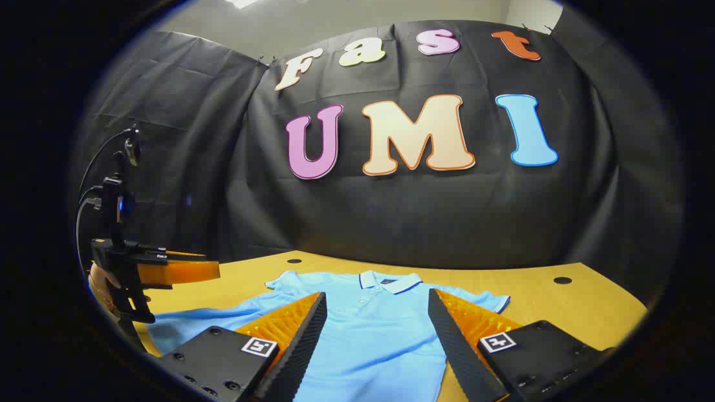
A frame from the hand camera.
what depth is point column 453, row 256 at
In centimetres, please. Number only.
57.4

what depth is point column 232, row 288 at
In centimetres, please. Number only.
40.4

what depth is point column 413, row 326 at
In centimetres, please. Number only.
27.7

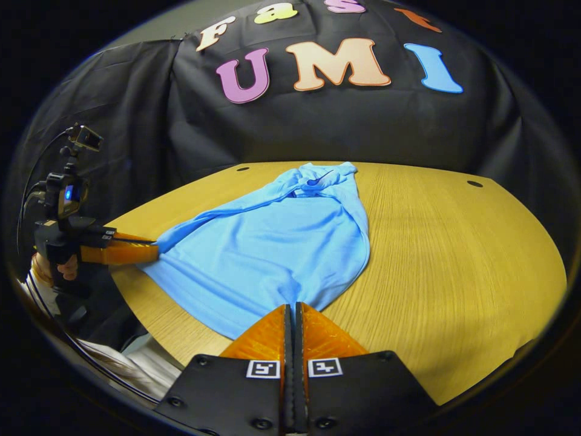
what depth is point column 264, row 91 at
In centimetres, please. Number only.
63.2

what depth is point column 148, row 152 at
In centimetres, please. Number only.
77.4

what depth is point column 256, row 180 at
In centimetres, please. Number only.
55.5

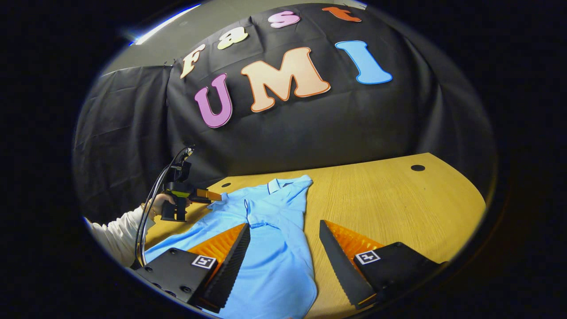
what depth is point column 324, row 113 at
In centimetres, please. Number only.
52.1

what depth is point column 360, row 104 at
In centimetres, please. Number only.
45.6

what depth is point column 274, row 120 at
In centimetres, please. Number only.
59.7

